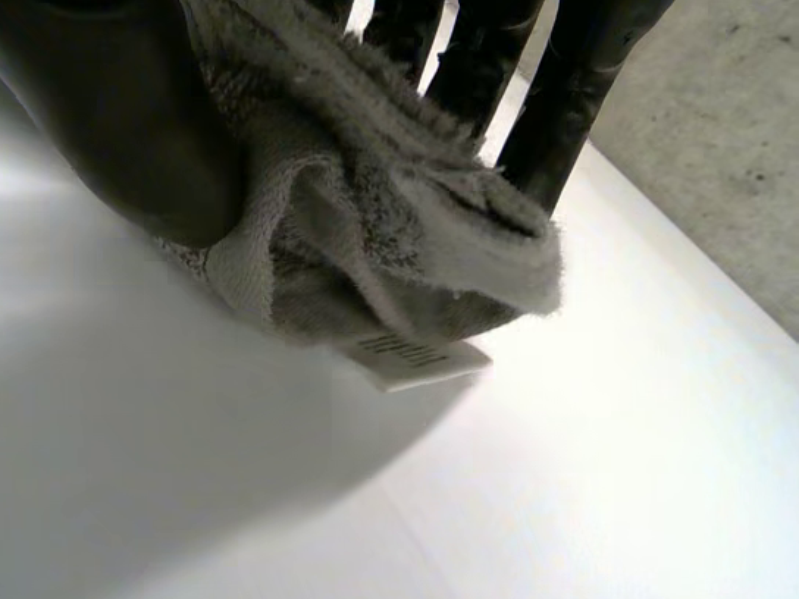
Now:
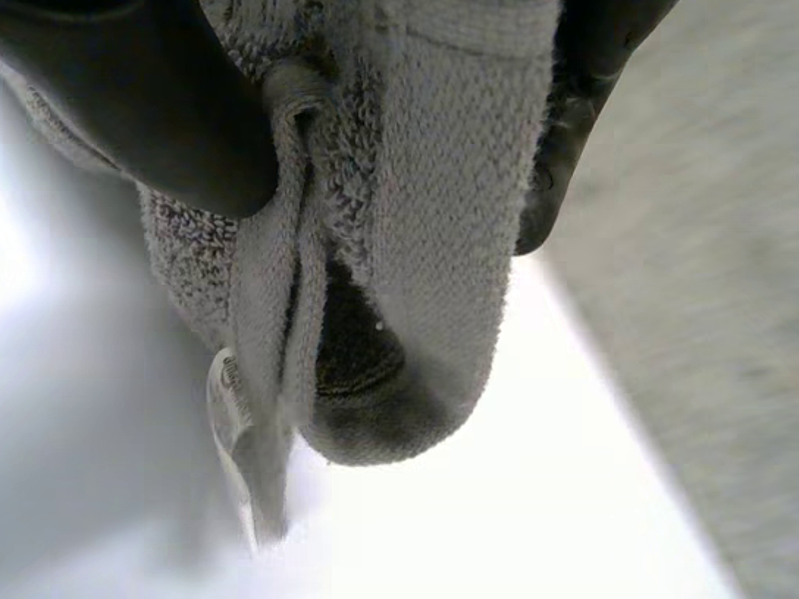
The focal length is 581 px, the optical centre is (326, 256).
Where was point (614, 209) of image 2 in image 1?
[789, 193]
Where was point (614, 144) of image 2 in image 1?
[775, 128]
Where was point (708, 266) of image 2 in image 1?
out of view
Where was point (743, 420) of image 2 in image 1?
out of view
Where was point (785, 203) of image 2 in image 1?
out of view
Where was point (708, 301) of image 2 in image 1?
out of view
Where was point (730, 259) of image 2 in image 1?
out of view
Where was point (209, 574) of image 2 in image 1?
out of view
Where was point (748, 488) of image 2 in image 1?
out of view
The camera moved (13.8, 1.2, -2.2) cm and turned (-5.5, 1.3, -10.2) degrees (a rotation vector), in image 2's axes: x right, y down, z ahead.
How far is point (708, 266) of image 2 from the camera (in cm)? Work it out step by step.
Same point in image 1: out of view, so can't triangulate
Depth ~ 48.5 cm
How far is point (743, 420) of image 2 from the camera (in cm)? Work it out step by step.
Same point in image 1: out of view, so can't triangulate
Depth ~ 47.9 cm
